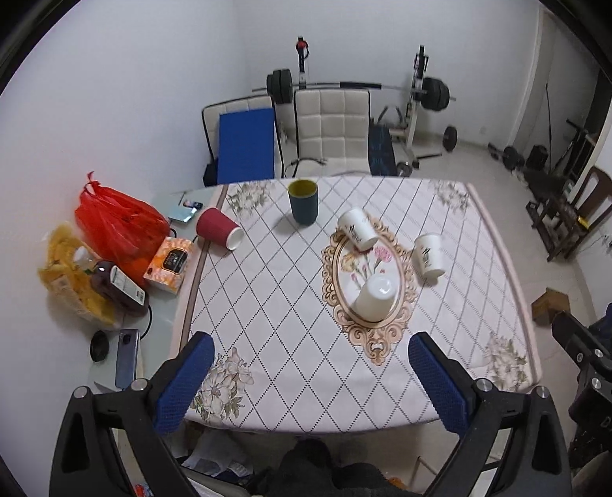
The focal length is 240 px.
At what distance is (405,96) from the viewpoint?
1.923 m

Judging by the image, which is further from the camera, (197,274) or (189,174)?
(189,174)

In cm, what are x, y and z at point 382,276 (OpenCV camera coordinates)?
(14.4, 5.3, 43.8)

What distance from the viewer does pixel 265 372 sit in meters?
0.433

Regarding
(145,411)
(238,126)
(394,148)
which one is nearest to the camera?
(145,411)

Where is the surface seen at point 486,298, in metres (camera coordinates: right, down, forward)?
(0.458, 0.120, 0.476)

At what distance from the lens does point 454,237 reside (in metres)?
0.595

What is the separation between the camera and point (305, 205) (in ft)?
1.941

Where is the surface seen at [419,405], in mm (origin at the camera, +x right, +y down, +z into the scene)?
(221, 304, 358)

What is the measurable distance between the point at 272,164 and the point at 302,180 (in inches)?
25.24

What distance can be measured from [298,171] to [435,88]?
4.788ft

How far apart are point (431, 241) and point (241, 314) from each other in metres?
0.469

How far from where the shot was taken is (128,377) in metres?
0.404

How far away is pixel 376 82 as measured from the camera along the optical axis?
1.852 metres

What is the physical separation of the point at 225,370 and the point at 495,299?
2.197 feet

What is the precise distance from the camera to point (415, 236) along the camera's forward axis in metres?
0.609

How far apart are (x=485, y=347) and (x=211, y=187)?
94.6cm

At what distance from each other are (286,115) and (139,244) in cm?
200.3

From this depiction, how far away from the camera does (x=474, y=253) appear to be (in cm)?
55.8

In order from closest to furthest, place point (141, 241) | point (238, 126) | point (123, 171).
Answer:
point (141, 241), point (123, 171), point (238, 126)

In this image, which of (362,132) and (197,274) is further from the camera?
(362,132)

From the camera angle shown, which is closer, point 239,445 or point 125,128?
point 125,128

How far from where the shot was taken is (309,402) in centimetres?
39.0
